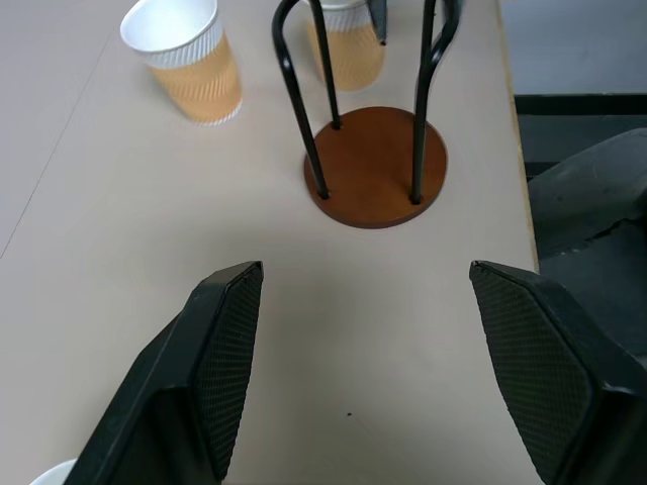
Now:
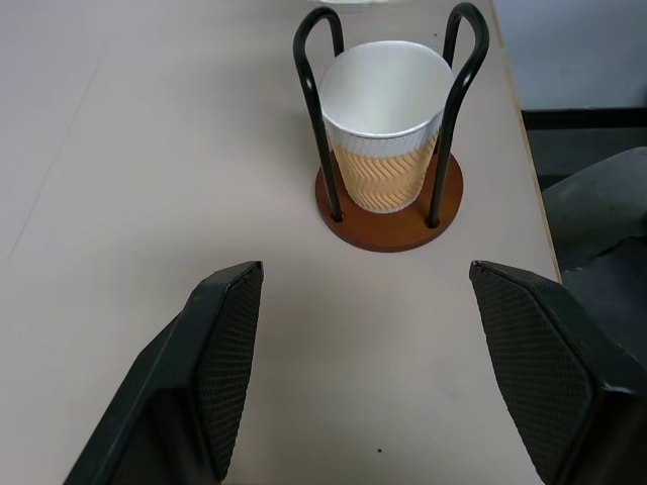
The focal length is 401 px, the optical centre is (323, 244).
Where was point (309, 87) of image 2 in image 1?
[287, 67]
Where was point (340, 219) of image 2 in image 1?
[327, 197]
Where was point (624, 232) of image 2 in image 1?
[619, 214]
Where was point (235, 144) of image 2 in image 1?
[230, 126]
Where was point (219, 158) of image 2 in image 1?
[215, 138]
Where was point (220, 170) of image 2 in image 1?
[216, 150]
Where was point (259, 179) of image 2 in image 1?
[252, 159]
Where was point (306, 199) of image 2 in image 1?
[297, 178]
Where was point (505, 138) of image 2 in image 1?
[494, 119]
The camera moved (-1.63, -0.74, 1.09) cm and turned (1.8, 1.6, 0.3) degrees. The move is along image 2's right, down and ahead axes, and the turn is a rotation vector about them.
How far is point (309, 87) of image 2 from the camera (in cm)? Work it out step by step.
Match in image 1: (287, 67)
Lens distortion: small
Corrected for the turn = (287, 67) rotated by (-1.8, -1.6, -0.3) degrees = (275, 82)
Disparity in x = 275 - 309 = -34 px
Pixels from centre = 275 - 323 = -48 px
Depth = (focal length * move right - pixels from centre * move ahead) / disparity = (401 * (-1.63) - (-48) * 1.09) / (-34) = (-653.63 - (-52.32)) / (-34) = -601.31 / (-34) = 17.7 cm
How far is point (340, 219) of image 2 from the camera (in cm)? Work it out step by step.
Match in image 1: (327, 197)
Lens distortion: small
Corrected for the turn = (327, 197) rotated by (-1.8, -1.6, -0.3) degrees = (316, 210)
Disparity in x = 316 - 340 = -24 px
Pixels from centre = 316 - 323 = -7 px
Depth = (focal length * move right - pixels from centre * move ahead) / disparity = (401 * (-1.63) - (-7) * 1.09) / (-24) = (-653.63 - (-7.63)) / (-24) = -646 / (-24) = 26.9 cm
